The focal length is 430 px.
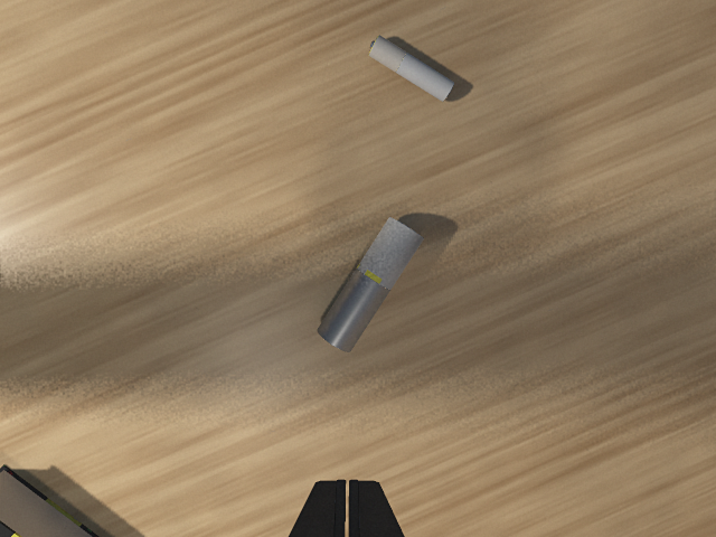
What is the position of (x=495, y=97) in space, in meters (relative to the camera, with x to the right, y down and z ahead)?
(0.072, -0.089, 0.227)

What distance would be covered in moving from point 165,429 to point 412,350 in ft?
0.465

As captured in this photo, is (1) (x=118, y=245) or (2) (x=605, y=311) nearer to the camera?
(1) (x=118, y=245)

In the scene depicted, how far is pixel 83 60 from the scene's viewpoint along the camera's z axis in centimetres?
20.9

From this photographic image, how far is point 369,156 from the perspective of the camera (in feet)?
0.741

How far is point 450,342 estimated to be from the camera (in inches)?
9.59

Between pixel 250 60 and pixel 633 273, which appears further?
pixel 633 273

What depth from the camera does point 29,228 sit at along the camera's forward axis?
0.712 feet

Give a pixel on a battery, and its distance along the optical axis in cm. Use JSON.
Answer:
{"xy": [369, 284], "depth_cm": 21.4}

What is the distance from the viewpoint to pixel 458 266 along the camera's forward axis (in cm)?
23.8

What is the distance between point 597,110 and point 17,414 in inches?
13.70

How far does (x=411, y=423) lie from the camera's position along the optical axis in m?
0.248

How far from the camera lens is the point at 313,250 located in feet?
0.755

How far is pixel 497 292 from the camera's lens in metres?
0.242

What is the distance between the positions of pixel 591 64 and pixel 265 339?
0.742ft

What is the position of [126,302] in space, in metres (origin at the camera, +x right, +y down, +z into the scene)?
(-0.120, 0.018, 0.226)

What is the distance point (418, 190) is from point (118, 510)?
0.242 m
